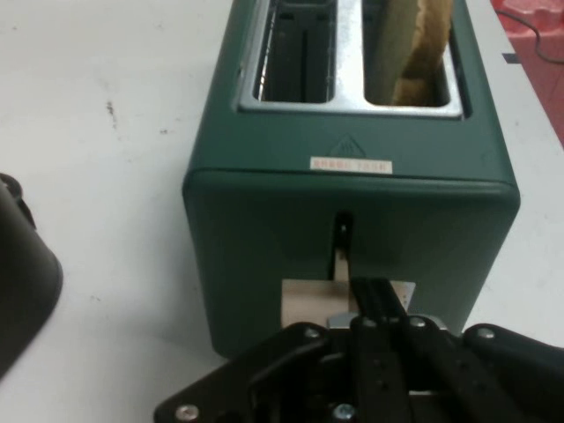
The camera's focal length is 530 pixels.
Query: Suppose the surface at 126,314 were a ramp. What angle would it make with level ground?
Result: 0°
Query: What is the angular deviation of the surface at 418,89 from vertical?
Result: 6°
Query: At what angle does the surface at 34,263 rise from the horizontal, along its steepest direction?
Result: 87°
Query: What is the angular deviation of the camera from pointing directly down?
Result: 42°
